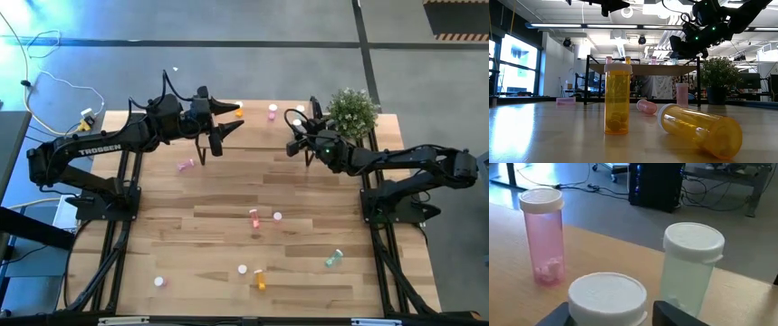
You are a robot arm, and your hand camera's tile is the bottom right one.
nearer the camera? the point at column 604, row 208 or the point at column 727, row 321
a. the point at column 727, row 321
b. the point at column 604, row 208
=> a.
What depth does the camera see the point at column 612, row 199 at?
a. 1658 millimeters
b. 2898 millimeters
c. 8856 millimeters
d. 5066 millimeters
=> b.
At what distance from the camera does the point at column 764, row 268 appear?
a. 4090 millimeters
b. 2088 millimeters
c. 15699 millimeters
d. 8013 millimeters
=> b.
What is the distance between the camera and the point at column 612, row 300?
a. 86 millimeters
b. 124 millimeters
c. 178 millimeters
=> a.
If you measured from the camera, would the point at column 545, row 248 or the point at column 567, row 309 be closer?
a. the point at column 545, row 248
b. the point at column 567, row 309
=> b.
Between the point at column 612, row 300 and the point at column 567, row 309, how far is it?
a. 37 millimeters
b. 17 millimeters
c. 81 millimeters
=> b.
